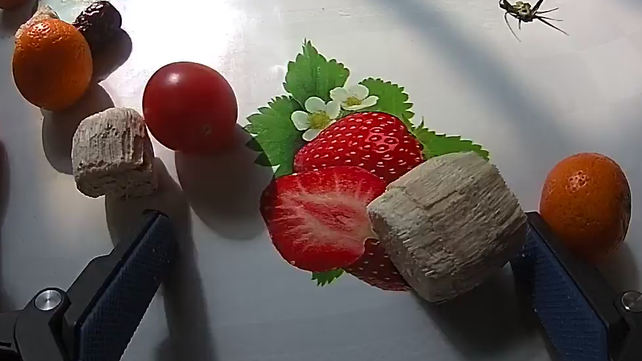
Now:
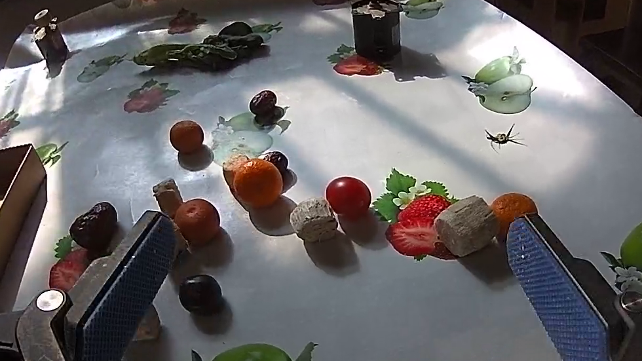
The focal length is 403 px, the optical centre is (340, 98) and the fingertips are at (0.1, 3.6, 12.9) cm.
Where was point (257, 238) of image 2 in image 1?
[42, 177]
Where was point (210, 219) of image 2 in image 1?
out of view
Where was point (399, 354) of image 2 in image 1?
out of view
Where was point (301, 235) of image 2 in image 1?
[84, 189]
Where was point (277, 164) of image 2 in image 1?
[93, 25]
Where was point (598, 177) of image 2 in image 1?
out of view
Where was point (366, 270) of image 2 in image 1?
[206, 290]
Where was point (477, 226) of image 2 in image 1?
[476, 252]
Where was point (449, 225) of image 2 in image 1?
[404, 243]
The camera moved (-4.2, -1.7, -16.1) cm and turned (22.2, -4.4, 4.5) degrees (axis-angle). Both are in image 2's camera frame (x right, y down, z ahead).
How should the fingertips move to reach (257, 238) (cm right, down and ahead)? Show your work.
Match in image 1: (42, 177)
Lens distortion: too large to triangulate
Depth: about 26.7 cm
Right of the camera: about -5.8 cm
Down from the camera: about 9.8 cm
Offset = (right, down, depth) - fingertips = (-5.8, 9.8, 26.7) - (0.1, 3.6, 12.9) = (-5.9, 6.2, 13.8) cm
If I closed now, would that point be between the fingertips? no
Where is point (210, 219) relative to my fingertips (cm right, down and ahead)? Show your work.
Match in image 1: out of view, so can't triangulate
Depth: about 26.0 cm
Right of the camera: about -9.0 cm
Down from the camera: about 8.4 cm
Offset = (right, down, depth) - fingertips = (-9.0, 8.4, 26.0) - (0.1, 3.6, 12.9) = (-9.1, 4.8, 13.1) cm
If I closed now, would that point be between the fingertips? no
